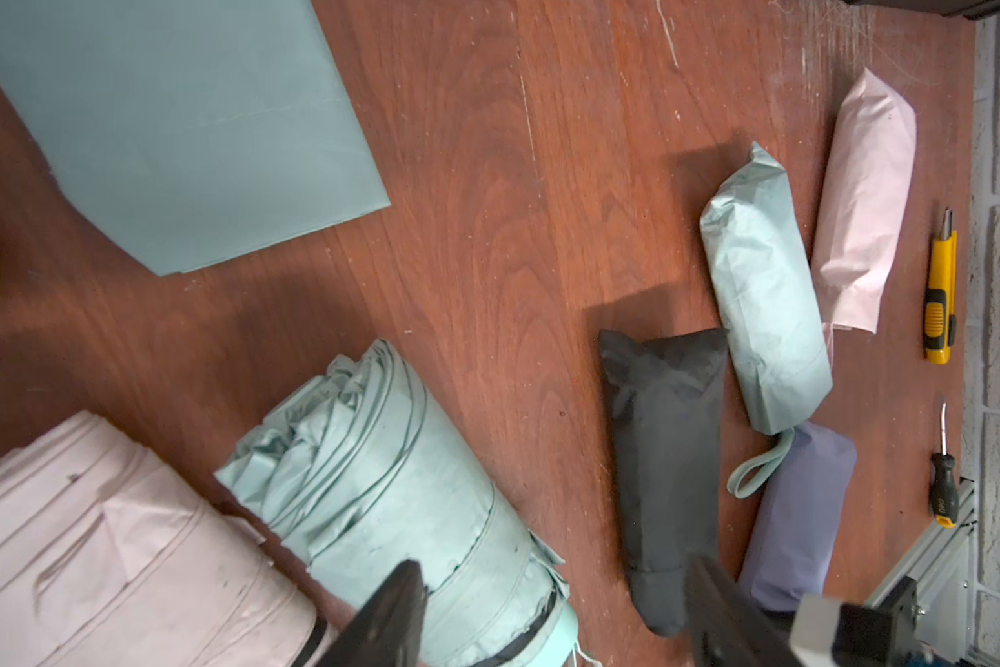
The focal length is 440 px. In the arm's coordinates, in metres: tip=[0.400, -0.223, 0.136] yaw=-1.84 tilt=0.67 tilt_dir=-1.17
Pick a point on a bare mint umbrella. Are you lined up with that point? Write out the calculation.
Bare mint umbrella: pixel (405, 496)
Spot straight below the gripper: (450, 459)
Error right in the picture ≈ -0.018 m
Error up in the picture ≈ -0.007 m
Picture right, in the arm's axes = (cos(yaw), sin(yaw)) = (cos(-1.84), sin(-1.84)) = (-0.266, -0.964)
Picture up, in the arm's axes = (-sin(yaw), cos(yaw)) = (0.964, -0.266)
Move = error right × picture right + error up × picture up = -0.018 × (-0.266, -0.964) + (-0.007) × (0.964, -0.266) = (-0.002, 0.019) m
Goal = tip + move = (0.400, -0.223) + (-0.002, 0.019) = (0.398, -0.204) m
Length of the move = √((-0.002)² + 0.019²) = 0.019 m
Lined up (within 0.02 m)? 0.019 < 0.02, so yes
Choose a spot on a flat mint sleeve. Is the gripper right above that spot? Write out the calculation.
Flat mint sleeve: pixel (163, 86)
Spot straight below the gripper: (450, 459)
Error right in the picture ≈ -0.078 m
Error up in the picture ≈ 0.117 m
Picture right, in the arm's axes = (cos(yaw), sin(yaw)) = (cos(-1.84), sin(-1.84)) = (-0.266, -0.964)
Picture up, in the arm's axes = (-sin(yaw), cos(yaw)) = (0.964, -0.266)
Move = error right × picture right + error up × picture up = -0.078 × (-0.266, -0.964) + 0.117 × (0.964, -0.266) = (0.134, 0.044) m
Goal = tip + move = (0.400, -0.223) + (0.134, 0.044) = (0.534, -0.179) m
Length of the move = √(0.134² + 0.044²) = 0.141 m
Lined up (within 0.02 m)? 0.141 ≥ 0.02, so no
